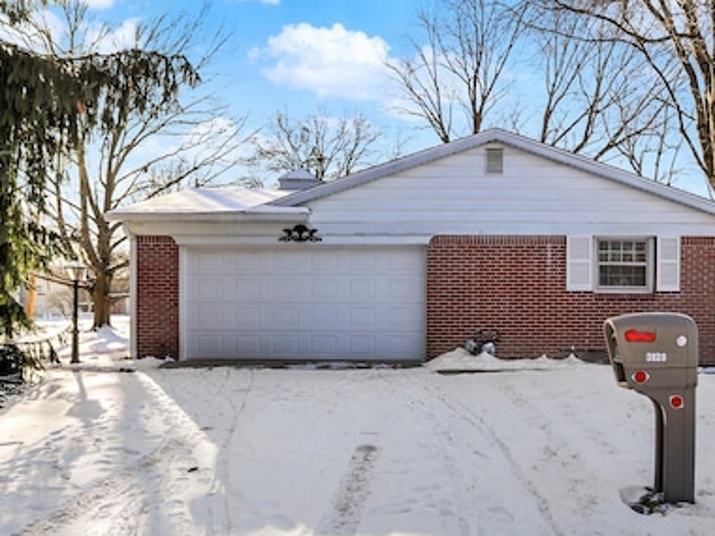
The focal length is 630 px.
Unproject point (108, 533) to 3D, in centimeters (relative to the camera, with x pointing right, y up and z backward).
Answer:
(-133, -144, -351)

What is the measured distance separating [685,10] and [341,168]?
57.7ft

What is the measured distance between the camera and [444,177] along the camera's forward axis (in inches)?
421

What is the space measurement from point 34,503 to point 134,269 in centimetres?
738

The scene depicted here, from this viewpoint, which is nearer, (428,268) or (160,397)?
(160,397)

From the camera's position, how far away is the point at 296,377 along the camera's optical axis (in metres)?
9.17

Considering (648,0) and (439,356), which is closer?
(439,356)

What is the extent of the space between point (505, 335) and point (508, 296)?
2.24 feet

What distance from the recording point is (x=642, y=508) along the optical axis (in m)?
3.54

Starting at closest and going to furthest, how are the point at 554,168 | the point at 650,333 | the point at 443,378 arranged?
the point at 650,333, the point at 443,378, the point at 554,168

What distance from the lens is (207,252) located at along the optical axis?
36.7 feet

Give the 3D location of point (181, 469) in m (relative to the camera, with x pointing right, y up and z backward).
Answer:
(-1.27, -1.49, -4.71)

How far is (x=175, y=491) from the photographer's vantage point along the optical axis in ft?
13.7

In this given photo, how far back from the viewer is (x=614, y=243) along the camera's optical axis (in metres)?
10.4

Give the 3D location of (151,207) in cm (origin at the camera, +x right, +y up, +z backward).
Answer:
(-344, 100, -1116)

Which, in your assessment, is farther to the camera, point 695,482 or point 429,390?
point 429,390

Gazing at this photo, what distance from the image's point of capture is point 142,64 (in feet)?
22.5

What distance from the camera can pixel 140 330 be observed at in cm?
1104

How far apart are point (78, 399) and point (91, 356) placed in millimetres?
5418

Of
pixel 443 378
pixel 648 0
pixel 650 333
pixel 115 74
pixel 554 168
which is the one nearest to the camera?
pixel 650 333

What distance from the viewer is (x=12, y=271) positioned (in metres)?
6.49

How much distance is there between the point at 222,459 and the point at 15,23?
5298 mm

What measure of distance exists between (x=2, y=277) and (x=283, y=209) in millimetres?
4919
